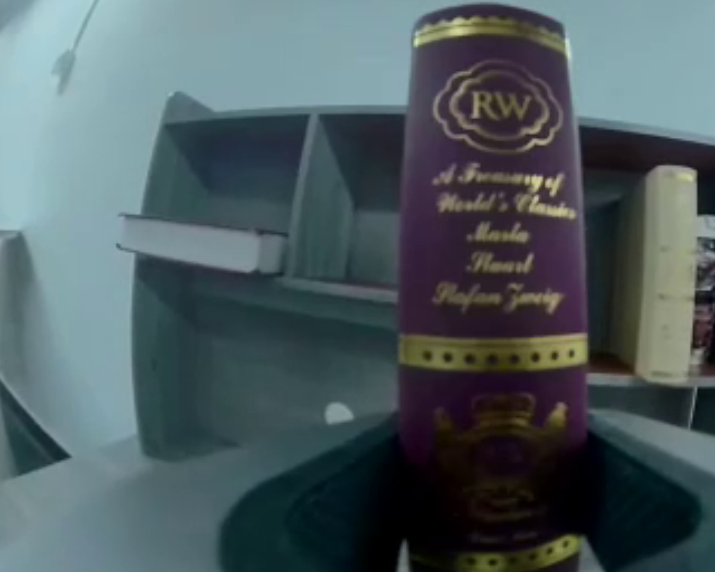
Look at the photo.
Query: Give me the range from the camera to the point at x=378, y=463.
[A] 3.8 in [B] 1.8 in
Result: A
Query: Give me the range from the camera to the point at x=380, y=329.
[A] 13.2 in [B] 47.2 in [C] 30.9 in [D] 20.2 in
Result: D
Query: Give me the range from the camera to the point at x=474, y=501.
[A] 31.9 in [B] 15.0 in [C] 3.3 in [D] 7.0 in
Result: C
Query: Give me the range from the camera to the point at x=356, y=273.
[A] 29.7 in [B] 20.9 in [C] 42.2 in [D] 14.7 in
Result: B
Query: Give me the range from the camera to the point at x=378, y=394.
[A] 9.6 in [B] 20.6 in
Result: B
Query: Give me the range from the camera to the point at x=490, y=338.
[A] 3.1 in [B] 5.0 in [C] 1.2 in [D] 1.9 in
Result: A
